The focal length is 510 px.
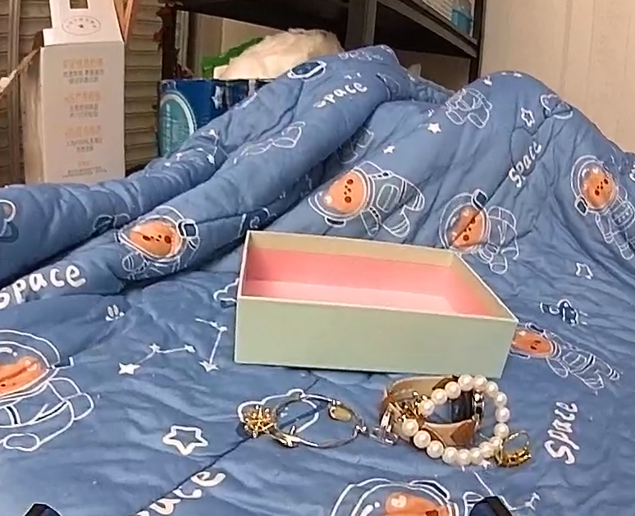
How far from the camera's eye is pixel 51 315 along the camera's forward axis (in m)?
0.309

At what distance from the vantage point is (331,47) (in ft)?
3.025

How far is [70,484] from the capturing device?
19.0 centimetres

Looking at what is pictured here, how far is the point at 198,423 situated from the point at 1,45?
58.99 inches

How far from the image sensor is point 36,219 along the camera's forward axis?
1.121ft

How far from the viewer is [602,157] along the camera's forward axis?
569 millimetres

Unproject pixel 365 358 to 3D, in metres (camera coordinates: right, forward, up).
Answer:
(0.033, 0.338, -0.068)

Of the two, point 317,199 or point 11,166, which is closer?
point 317,199

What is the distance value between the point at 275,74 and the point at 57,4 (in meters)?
0.403

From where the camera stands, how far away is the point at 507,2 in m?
1.350

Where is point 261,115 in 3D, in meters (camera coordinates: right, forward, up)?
(-0.065, 0.603, 0.178)

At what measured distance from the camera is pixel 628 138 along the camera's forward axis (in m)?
1.247

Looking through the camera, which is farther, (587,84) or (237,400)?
(587,84)

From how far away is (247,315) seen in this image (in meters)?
0.320

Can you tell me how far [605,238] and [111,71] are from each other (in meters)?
0.668

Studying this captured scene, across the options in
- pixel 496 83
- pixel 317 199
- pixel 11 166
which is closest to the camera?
pixel 317 199

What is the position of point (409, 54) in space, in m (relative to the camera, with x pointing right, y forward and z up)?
(0.306, 1.535, 0.672)

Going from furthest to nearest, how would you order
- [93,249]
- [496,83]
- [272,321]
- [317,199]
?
[496,83]
[317,199]
[93,249]
[272,321]

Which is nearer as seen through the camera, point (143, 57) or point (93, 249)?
point (93, 249)

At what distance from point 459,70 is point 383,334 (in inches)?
54.79

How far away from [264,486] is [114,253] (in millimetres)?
243

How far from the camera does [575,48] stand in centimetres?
127.1

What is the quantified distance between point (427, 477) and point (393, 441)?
0.032m
